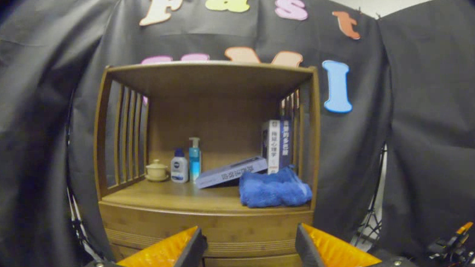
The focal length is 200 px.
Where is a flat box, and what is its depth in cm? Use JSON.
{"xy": [230, 172], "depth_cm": 65.1}
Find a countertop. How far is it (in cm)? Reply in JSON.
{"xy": [180, 197], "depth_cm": 50.9}
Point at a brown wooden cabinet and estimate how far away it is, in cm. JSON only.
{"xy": [207, 218], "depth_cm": 41.9}
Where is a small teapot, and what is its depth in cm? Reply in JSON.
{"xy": [156, 170], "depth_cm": 66.0}
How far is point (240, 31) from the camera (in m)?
0.792
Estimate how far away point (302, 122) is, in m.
0.557
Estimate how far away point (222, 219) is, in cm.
42.3
